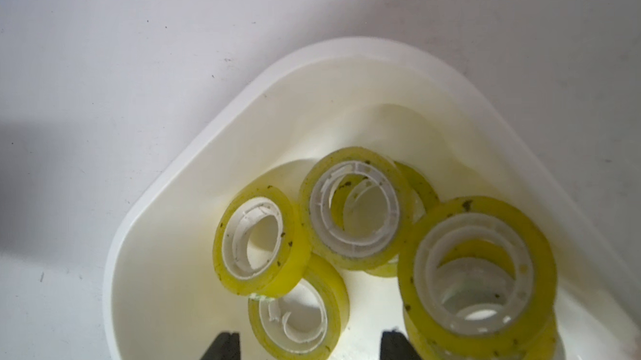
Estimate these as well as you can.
Input: If you cut the photo vertically between the roll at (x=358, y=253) and the tape, would the tape be on the left-hand piece?
Output: yes
Input: If the picture were reflected across its vertical centre line, is the roll then to the left or right of the tape?
Output: left
